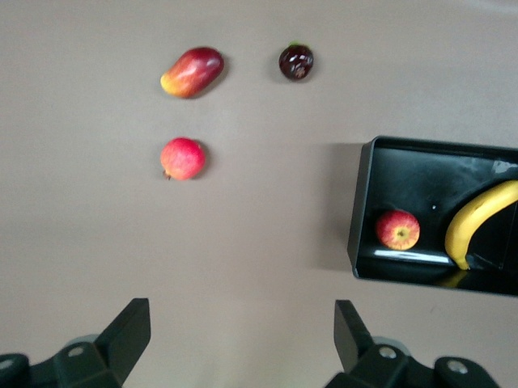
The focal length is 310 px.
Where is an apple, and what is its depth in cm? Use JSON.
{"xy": [396, 229], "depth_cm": 54.7}
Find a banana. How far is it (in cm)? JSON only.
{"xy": [479, 222], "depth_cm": 56.2}
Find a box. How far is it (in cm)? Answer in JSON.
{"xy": [362, 208], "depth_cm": 52.7}
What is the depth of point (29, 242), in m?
0.682
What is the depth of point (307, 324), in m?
0.663
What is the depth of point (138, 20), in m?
0.592
